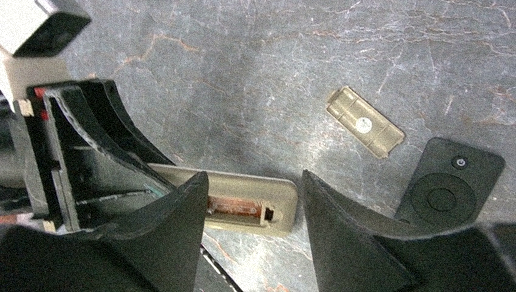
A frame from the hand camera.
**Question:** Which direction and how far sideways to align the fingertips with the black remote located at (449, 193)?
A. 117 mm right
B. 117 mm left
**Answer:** A

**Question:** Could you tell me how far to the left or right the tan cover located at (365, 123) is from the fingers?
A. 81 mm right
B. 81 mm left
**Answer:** A

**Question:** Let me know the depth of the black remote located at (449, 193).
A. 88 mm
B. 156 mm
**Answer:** B

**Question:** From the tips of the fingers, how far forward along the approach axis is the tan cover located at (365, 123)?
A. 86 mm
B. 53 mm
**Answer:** B

